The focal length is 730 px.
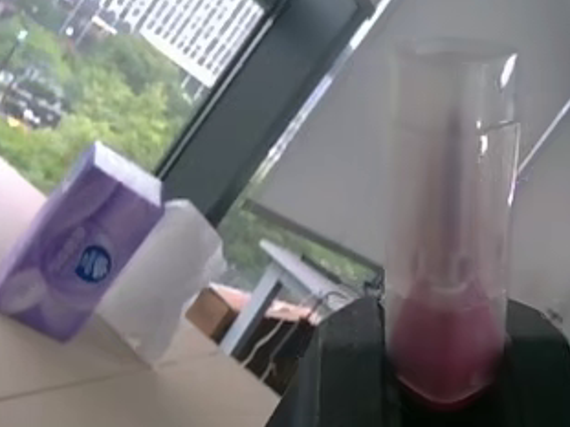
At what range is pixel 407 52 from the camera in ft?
0.234

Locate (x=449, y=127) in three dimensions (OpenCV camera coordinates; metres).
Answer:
(0.015, -0.008, 0.067)

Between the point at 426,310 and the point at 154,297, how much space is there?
20.81 inches

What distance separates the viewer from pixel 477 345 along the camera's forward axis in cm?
6.9

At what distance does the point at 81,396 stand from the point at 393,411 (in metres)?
0.419

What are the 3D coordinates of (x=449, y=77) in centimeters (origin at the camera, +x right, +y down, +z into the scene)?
(1.5, -1.2, 6.7)

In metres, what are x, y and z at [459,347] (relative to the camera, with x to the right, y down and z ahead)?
(0.017, 0.013, 0.069)

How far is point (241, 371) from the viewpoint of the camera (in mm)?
668

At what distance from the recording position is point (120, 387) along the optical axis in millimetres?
496

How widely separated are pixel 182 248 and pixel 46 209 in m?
0.114

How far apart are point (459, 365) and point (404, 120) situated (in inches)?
0.97

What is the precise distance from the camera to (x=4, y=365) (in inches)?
17.01

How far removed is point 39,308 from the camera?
499mm

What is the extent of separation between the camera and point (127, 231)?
0.514 metres

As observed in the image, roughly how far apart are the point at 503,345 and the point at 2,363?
0.413m

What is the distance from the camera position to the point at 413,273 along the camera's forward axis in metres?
0.070

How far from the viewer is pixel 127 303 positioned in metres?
0.575
